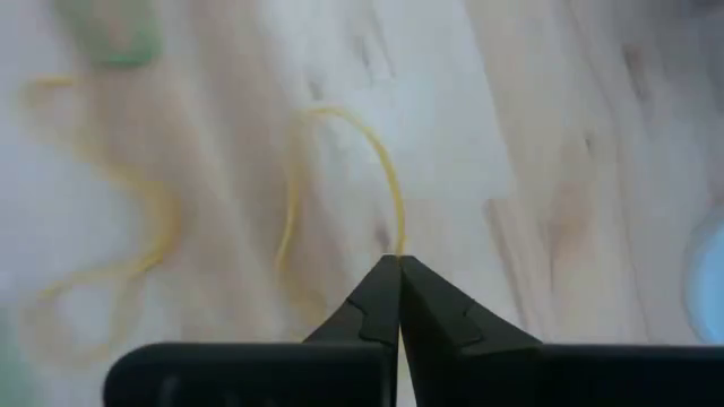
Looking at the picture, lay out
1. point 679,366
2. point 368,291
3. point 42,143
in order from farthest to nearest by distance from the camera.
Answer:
point 42,143 → point 368,291 → point 679,366

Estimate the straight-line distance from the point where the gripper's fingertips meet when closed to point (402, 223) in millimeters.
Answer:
60

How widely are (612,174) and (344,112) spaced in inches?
5.32

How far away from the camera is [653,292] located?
0.618 ft

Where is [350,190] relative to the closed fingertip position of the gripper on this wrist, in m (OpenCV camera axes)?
(-0.017, -0.025, 0.054)

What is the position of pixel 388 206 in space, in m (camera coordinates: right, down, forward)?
(0.011, 0.000, 0.166)

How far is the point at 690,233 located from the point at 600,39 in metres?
0.111

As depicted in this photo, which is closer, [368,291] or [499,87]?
[368,291]

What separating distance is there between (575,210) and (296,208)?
0.439ft

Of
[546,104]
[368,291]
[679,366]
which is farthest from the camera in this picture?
[546,104]

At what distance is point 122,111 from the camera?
0.486 ft

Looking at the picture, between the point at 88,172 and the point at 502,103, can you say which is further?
the point at 502,103

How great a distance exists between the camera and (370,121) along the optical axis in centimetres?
16.2

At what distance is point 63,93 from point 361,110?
119 millimetres

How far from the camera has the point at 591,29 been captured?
0.567 ft

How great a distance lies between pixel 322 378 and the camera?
0.036m

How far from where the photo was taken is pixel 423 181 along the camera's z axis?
0.167 meters

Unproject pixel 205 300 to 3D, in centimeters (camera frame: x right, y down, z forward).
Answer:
(-6.8, 4.1, 15.8)

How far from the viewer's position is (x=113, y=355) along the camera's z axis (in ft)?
0.507

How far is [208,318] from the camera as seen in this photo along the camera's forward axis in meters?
0.159

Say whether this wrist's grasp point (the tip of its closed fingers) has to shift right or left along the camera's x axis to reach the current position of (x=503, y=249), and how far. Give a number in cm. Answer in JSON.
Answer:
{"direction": "right", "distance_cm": 5.6}

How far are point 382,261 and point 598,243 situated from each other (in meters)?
0.138

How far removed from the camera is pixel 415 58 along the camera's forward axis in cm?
16.3

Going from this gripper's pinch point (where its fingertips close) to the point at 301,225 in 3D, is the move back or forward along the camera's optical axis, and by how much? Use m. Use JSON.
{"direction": "forward", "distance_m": 0.052}

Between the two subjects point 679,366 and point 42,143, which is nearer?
point 679,366

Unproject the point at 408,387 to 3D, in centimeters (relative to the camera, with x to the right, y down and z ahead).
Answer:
(2.1, 8.6, 17.3)

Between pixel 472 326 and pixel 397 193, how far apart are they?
105mm
